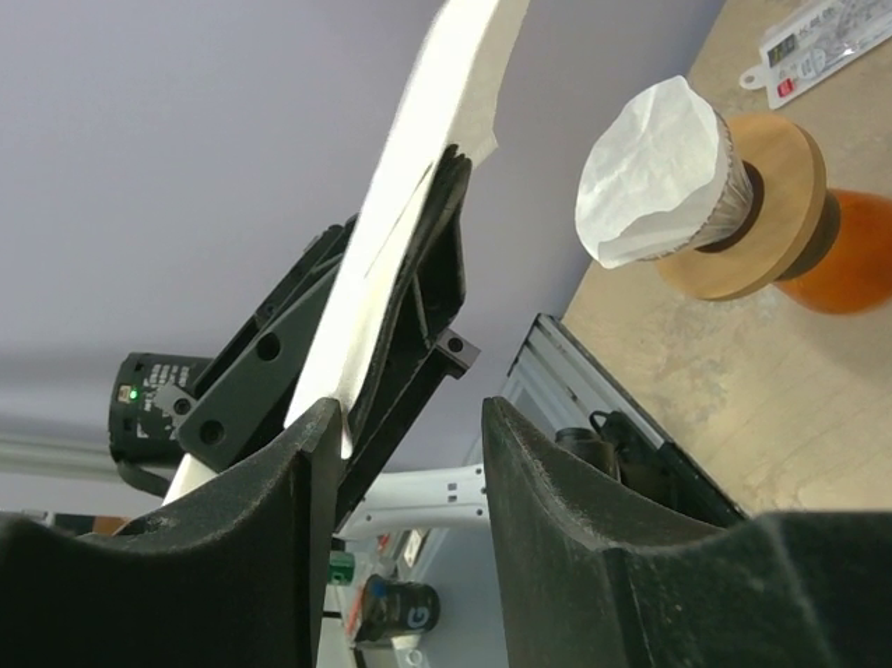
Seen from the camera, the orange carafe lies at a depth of 0.408 m.
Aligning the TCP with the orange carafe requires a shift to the right.
